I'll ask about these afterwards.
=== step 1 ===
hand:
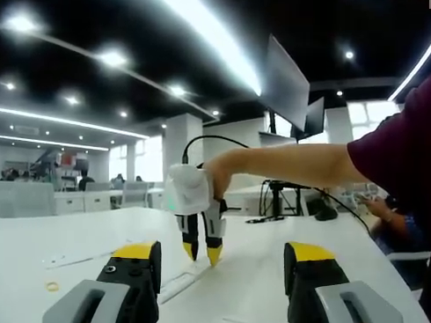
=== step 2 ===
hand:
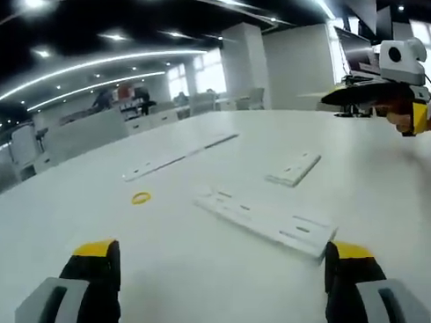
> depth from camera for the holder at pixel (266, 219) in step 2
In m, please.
about 0.19m
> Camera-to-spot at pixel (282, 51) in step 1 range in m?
about 0.81m
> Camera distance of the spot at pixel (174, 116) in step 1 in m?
about 4.92m
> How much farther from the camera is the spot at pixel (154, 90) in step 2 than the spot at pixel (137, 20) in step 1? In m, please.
3.66m
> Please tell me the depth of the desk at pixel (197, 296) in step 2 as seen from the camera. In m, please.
about 0.11m
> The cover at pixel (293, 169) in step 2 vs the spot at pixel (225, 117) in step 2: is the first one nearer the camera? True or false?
true
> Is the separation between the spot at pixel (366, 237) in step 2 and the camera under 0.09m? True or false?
false
